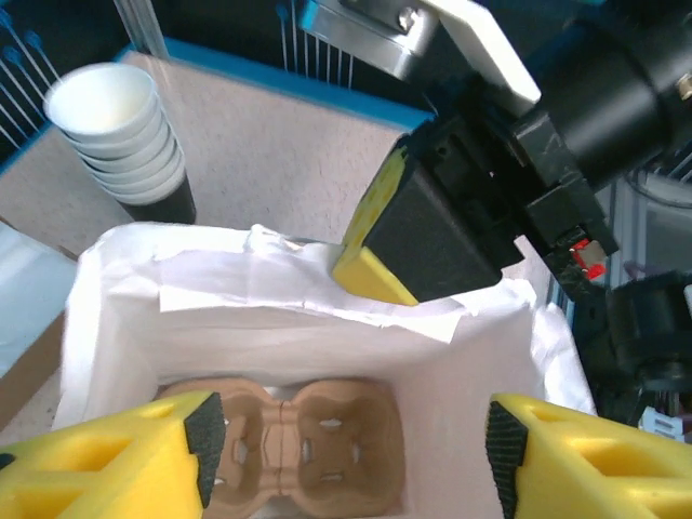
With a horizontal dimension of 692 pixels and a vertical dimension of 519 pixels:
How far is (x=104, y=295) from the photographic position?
17.3 cm

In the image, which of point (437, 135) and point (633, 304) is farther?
point (633, 304)

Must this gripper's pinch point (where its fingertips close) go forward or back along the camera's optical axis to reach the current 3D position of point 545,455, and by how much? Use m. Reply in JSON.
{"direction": "back", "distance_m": 0.027}

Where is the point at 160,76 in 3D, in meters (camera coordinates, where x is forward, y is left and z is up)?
(0.652, 0.290, 0.285)

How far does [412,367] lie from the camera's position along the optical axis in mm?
303

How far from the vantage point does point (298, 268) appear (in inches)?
7.50

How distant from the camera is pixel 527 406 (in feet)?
0.263

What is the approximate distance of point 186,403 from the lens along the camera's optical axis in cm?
8.2

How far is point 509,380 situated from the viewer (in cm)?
21.7

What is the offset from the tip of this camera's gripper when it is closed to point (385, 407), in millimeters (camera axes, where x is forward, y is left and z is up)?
(247, -31, -86)

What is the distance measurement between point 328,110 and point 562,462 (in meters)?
0.624

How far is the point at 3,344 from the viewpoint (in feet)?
1.281

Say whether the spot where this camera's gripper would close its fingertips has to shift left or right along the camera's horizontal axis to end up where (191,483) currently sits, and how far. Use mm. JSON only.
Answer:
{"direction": "left", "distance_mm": 31}

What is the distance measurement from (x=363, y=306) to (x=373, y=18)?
124 mm

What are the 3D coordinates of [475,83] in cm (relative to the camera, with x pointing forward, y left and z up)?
(15.3, -4.7, 6.4)

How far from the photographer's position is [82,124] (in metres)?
0.340

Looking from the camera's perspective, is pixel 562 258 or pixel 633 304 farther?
pixel 633 304

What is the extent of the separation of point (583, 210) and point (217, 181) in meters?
0.502

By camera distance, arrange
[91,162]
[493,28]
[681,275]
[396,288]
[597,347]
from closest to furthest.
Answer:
[493,28], [396,288], [681,275], [91,162], [597,347]

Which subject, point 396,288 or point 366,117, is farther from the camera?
point 366,117

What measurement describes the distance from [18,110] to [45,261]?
269 millimetres

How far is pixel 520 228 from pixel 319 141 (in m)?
0.481

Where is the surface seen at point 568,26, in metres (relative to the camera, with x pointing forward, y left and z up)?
(0.147, -0.078, 0.082)

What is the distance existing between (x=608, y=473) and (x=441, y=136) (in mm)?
107

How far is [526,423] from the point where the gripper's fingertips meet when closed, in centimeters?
3.6

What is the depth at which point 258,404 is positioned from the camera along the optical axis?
0.318 meters

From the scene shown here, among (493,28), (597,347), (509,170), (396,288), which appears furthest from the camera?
(597,347)
